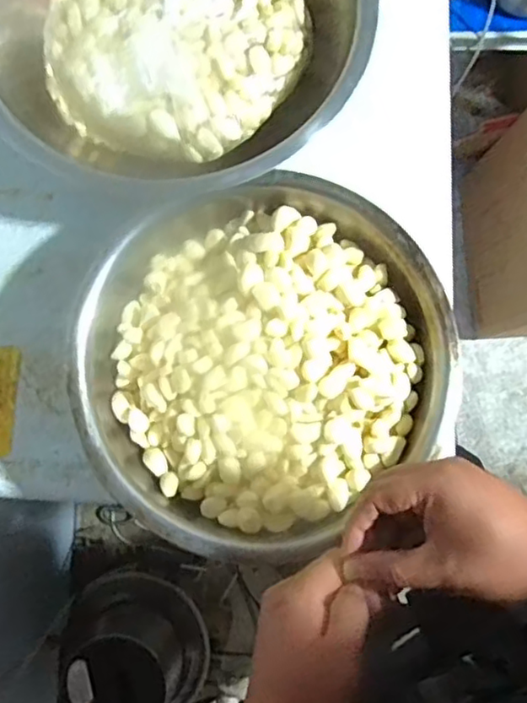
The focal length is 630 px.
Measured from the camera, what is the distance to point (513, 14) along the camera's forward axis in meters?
1.04

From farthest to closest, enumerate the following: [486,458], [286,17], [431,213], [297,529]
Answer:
[486,458] > [431,213] > [286,17] > [297,529]

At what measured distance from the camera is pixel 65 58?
1.857 feet

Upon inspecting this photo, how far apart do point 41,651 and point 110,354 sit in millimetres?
792

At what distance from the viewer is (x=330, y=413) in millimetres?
542

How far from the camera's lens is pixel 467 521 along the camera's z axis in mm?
381

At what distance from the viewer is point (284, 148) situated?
571 mm

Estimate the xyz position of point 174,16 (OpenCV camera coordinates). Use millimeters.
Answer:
(-83, -310, 576)

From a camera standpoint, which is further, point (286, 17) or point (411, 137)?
point (411, 137)

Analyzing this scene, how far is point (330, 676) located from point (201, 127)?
451mm

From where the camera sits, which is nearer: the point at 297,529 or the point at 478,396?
the point at 297,529

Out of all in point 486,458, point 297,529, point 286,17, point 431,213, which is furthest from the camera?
point 486,458

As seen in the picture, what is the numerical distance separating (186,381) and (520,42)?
0.88 meters

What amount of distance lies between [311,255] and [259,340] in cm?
8.9

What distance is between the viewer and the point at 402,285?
0.57 metres

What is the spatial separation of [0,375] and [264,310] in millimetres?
274

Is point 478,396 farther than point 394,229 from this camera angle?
Yes

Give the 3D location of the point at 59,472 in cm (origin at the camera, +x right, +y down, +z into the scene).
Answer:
(-19.4, 11.4, 59.8)

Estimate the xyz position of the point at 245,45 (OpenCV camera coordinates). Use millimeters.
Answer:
(-17, -290, 594)

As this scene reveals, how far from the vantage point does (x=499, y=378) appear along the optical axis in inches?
58.44

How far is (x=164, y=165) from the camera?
66.7 centimetres

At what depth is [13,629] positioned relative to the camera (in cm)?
105.0

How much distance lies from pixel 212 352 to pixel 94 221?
0.704 feet
